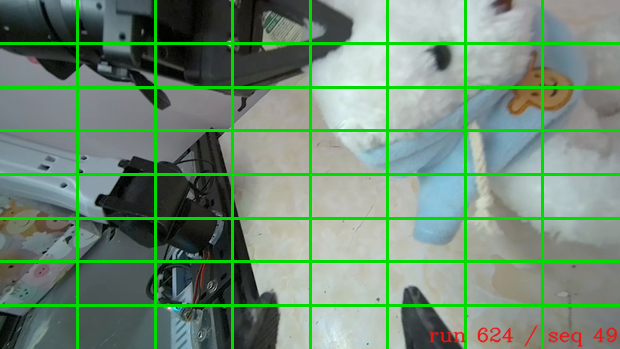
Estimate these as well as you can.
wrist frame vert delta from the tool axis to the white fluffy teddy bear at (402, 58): Up 7 cm
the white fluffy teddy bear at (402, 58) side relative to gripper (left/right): Right
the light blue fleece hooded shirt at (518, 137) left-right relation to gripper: Right
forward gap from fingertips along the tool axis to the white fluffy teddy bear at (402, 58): 7 cm
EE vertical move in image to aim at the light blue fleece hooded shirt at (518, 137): Up
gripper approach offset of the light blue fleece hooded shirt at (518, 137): 8 cm
